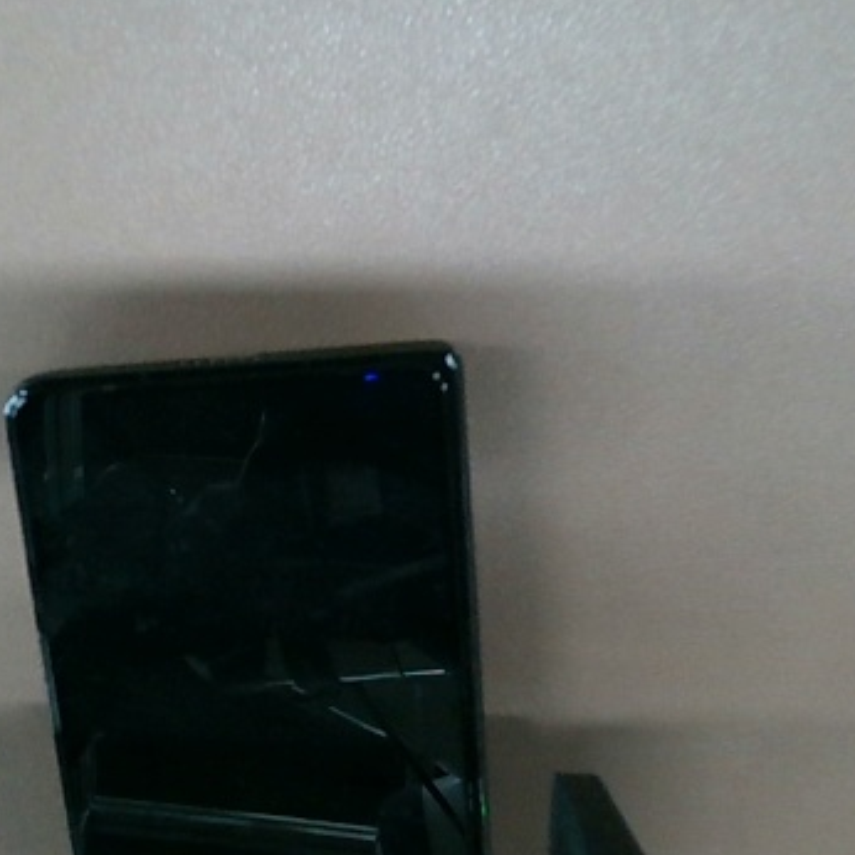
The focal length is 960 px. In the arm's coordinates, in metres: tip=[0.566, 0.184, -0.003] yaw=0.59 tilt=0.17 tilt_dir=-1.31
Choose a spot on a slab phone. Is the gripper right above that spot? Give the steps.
Slab phone: at (263, 693)
Where the gripper would land: (271, 792)
Gap right in the image ~ 0.001 m
Gap up in the image ~ 0.028 m
Image right, in the arm's axes = (cos(yaw), sin(yaw)) = (cos(0.59), sin(0.59)) = (0.831, 0.556)
Image up, in the arm's axes = (-sin(yaw), cos(yaw)) = (-0.556, 0.831)
Move = gap right * image right + gap up * image up = 0.001 * (0.831, 0.556) + 0.028 * (-0.556, 0.831) = (-0.015, 0.024) m
Goal = tip + move = (0.566, 0.184) + (-0.015, 0.024) = (0.551, 0.208) m
Length of the move = sqrt((-0.015)**2 + 0.024**2) = 0.028 m
Lined up (within 0.02 m)? 0.028 >= 0.02, so no
